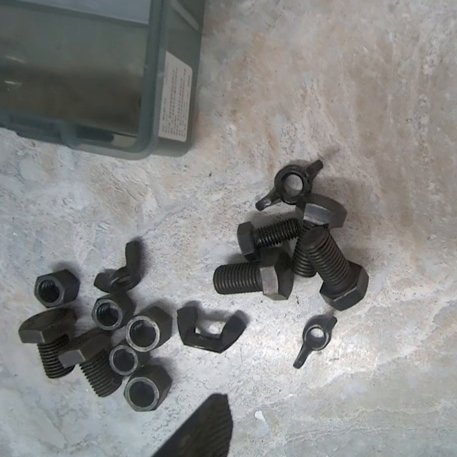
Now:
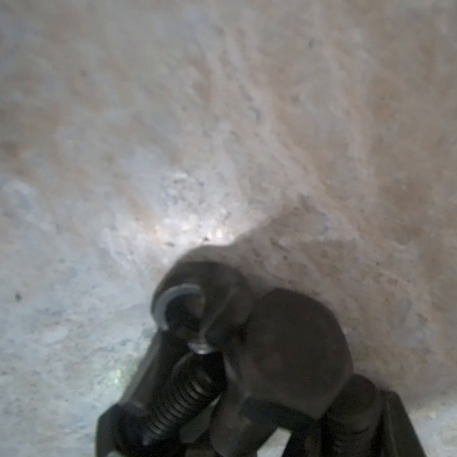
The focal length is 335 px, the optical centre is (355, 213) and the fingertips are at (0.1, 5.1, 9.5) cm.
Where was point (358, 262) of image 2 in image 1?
[350, 166]
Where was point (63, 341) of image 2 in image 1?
[219, 200]
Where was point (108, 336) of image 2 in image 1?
[239, 198]
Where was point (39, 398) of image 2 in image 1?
[194, 236]
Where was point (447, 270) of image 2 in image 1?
[386, 172]
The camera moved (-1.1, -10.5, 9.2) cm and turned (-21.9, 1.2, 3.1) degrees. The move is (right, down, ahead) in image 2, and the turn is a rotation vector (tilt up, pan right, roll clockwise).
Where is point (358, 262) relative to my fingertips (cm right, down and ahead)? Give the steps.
Same point in image 1: (350, 166)
Lens distortion: small
Corrected for the turn = (350, 166) rotated by (21.9, -1.2, -3.1) degrees = (335, 21)
Shift in y = 21 - 262 = -241 px
Pixels from centre = 21 - 213 = -192 px
Depth = (focal length * move down - pixels from centre * move ahead) / shift = (335 * (-10.5) - (-192) * 9.2) / (-241) = (-3517.5 - (-1766.4)) / (-241) = -1751.1 / (-241) = 7.3 cm
Right of the camera = (x - centre x) * depth / focal length = (358 - 355) * 7.3 / 335 = 0.1 cm
Down from the camera = (y - centre y) * depth / focal length = (262 - 213) * 7.3 / 335 = 1.1 cm
From the fingertips = (right, down, depth) - fingertips = (0.1, 1.1, 7.3) - (0.1, 5.1, 9.5) = (0.0, -4.0, -2.2) cm
Would closing now pinch that exact spot? no
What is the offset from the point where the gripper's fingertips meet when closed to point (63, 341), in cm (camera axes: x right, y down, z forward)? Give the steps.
Same point in image 1: (219, 200)
Lens distortion: small
Corrected for the turn = (219, 200) rotated by (21.9, -1.2, -3.1) degrees = (194, 71)
Shift in y = 71 - 341 = -270 px
Pixels from centre = 71 - 213 = -142 px
Depth = (focal length * move down - pixels from centre * move ahead) / shift = (335 * (-10.5) - (-142) * 9.2) / (-270) = (-3517.5 - (-1306.4)) / (-270) = -2211.1 / (-270) = 8.2 cm
Right of the camera: about -7.1 cm
Down from the camera: about 2.9 cm
From the fingertips = (right, down, depth) - fingertips = (-7.1, 2.9, 8.2) - (0.1, 5.1, 9.5) = (-7.2, -2.2, -1.3) cm
Would closing now pinch that exact spot? no
